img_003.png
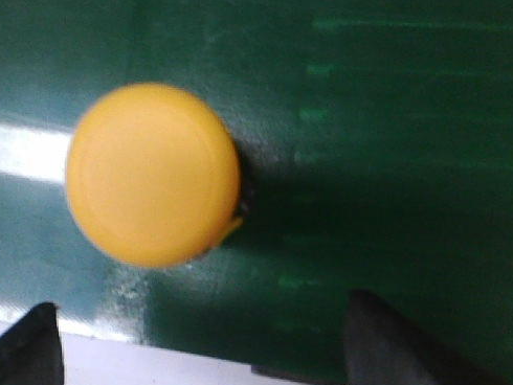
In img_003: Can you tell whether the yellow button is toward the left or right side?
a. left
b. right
a
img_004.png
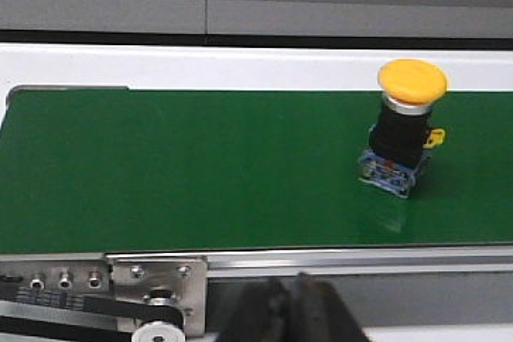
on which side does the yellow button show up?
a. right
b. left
a
